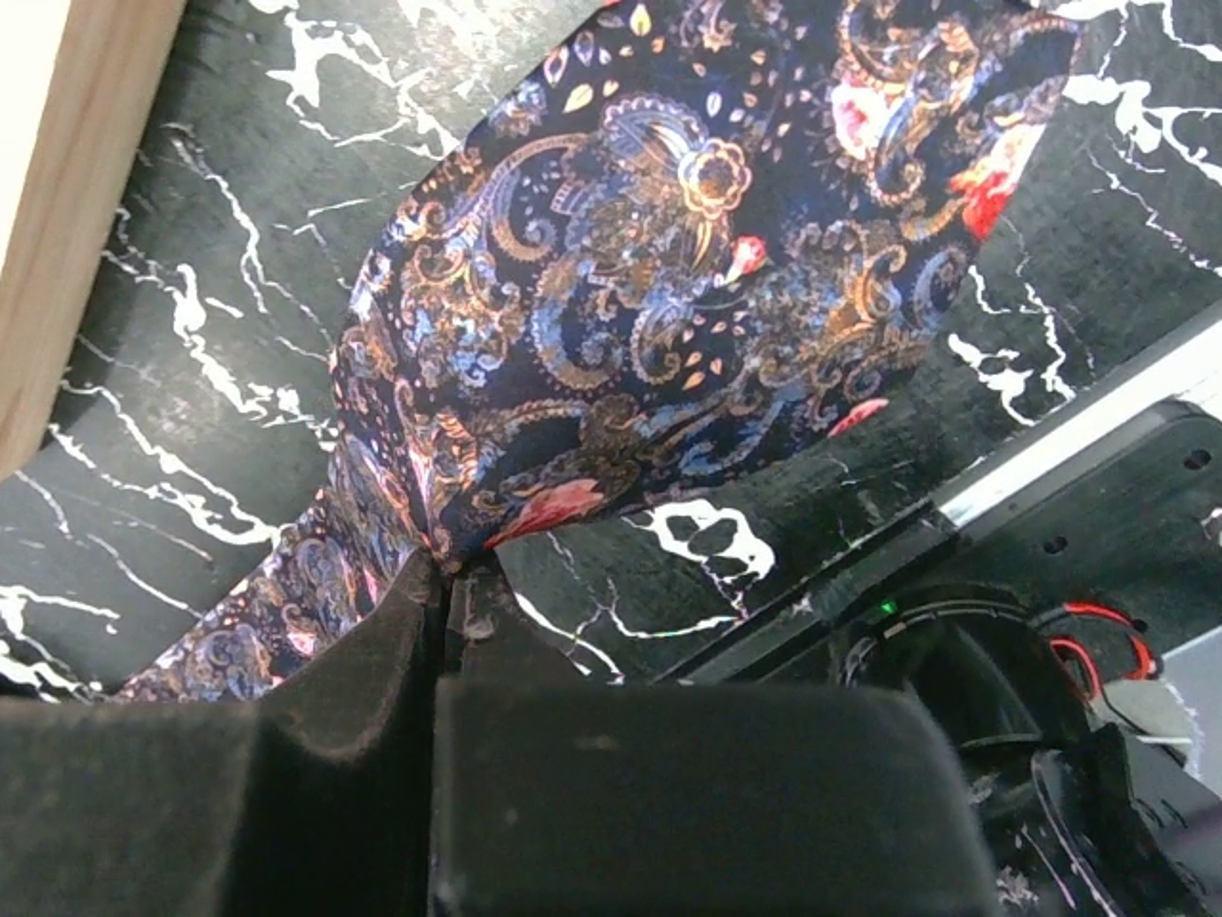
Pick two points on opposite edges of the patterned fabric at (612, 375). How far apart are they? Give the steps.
True span ≈ 6.5 cm
Opposite edges: (418, 186), (721, 482)
Span in the image = √((721 − 418)² + (482 − 186)²) = 424 px
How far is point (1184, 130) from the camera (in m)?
0.191
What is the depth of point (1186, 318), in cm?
21.0
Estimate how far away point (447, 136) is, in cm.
21.8
